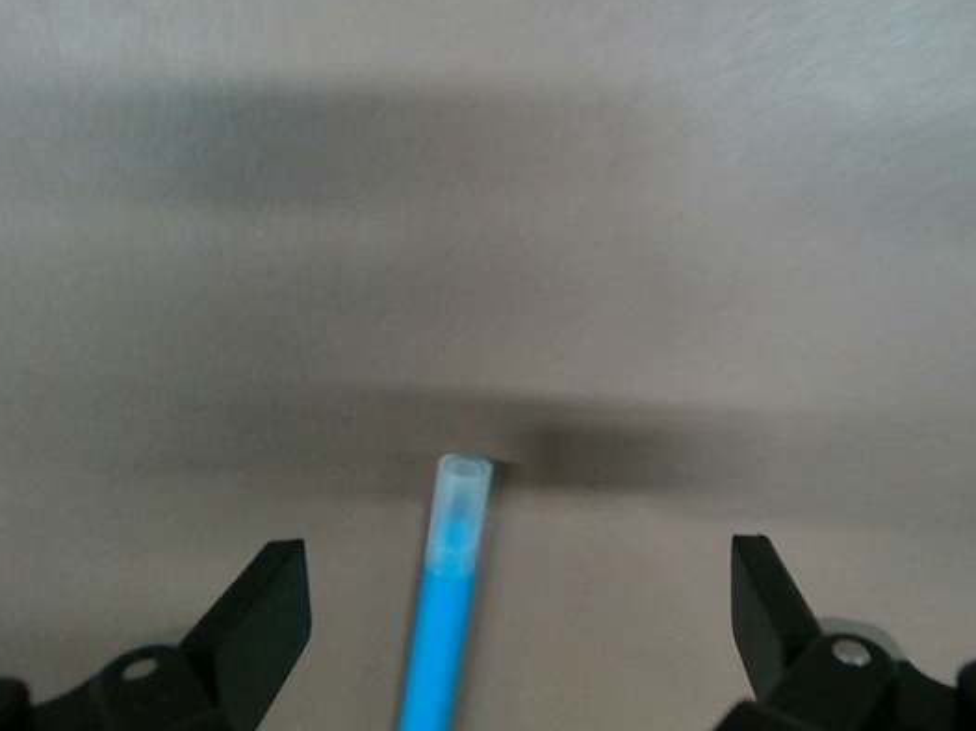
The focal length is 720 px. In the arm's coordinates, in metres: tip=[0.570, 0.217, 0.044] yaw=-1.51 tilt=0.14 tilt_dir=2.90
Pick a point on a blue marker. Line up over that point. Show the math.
Blue marker: pixel (462, 475)
Spot straight below the gripper: (536, 453)
Offset right in the image ≈ -0.021 m
Offset up in the image ≈ -0.006 m
Image right, in the arm's axes = (cos(yaw), sin(yaw)) = (cos(-1.51), sin(-1.51)) = (0.061, -0.998)
Image up, in the arm's axes = (-sin(yaw), cos(yaw)) = (0.998, 0.061)
Move = offset right × image right + offset up × image up = -0.021 × (0.061, -0.998) + (-0.006) × (0.998, 0.061) = (-0.007, 0.021) m
Goal = tip + move = (0.570, 0.217) + (-0.007, 0.021) = (0.563, 0.238) m
Length of the move = √((-0.007)² + 0.021²) = 0.022 m
Lined up before moving (within 0.02 m)? 0.022 ≥ 0.02, so no
